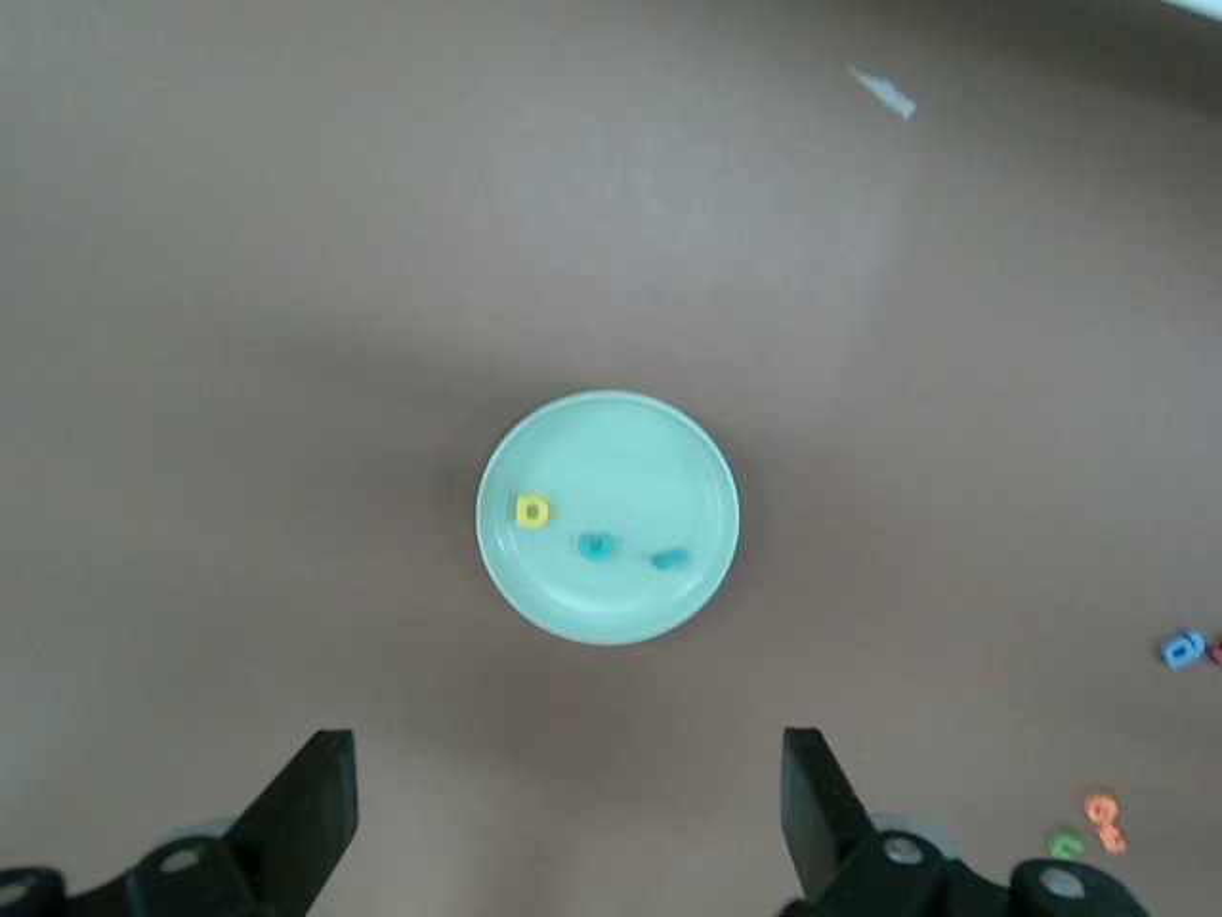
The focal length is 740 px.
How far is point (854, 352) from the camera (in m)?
0.554
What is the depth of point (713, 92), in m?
0.509
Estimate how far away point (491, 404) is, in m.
0.560
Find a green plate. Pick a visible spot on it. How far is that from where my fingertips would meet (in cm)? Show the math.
Where the fingertips would meet: pixel (570, 746), depth ≈ 16.4 cm
Green plate: pixel (608, 497), depth ≈ 57.5 cm
Forward = object depth - fingertip depth = 57.5 - 16.4 = 41.1 cm
Right of the fingertips ≈ 0.4 cm
Down from the fingertips ≈ -3.8 cm
Distance = √(forward² + right² + down²) = √(41.1² + 0.4² + (-3.8)²) = 41.3 cm
